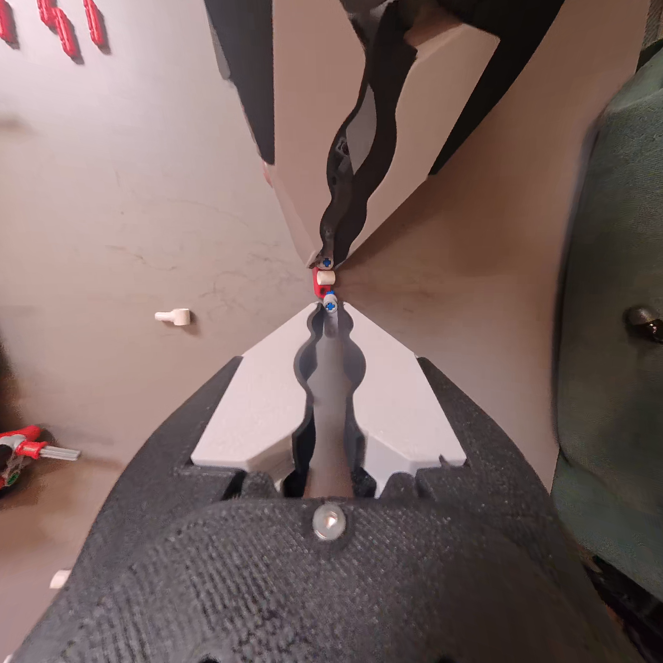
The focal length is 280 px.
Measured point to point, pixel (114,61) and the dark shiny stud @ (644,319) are 30.5 cm apart.
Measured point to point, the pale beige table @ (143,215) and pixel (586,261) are 26.1 cm apart.
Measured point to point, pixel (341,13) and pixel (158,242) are 12.2 cm apart.
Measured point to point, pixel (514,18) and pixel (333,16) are 5.1 cm apart.
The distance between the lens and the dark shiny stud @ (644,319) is 16.2 cm.
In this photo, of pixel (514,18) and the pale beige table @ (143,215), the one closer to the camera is pixel (514,18).
